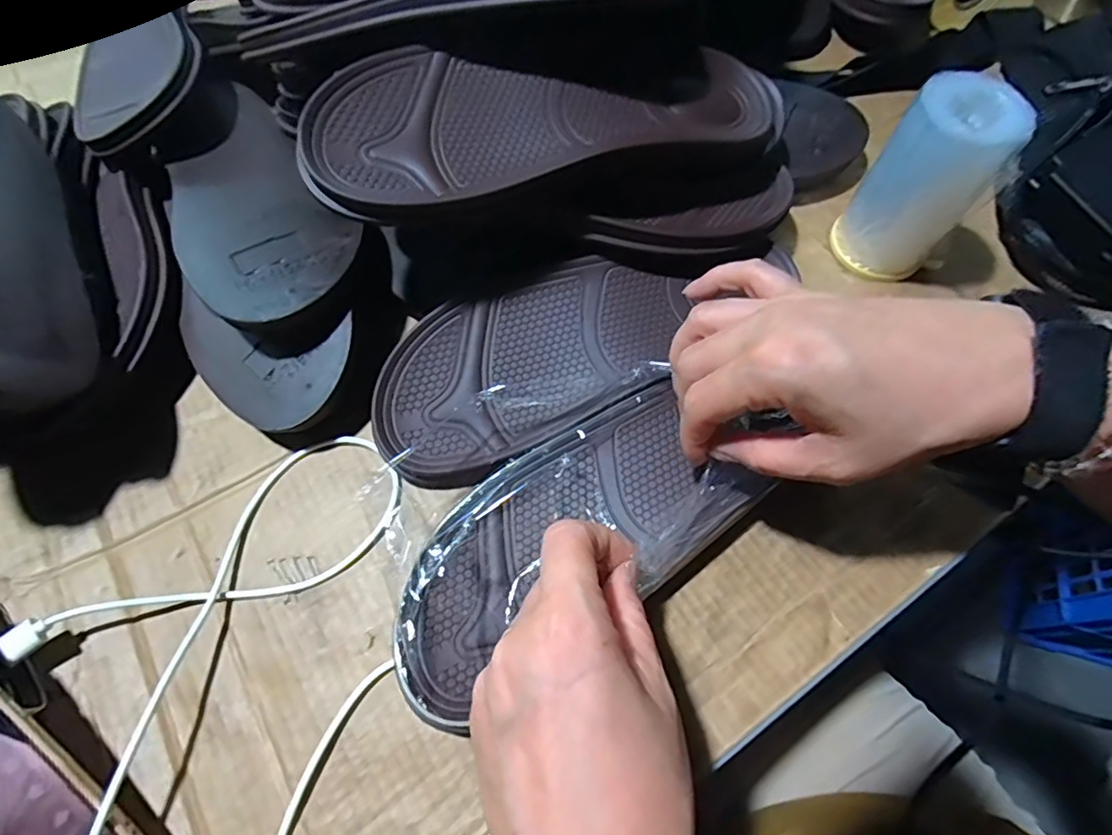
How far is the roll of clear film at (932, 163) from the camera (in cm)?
34.0
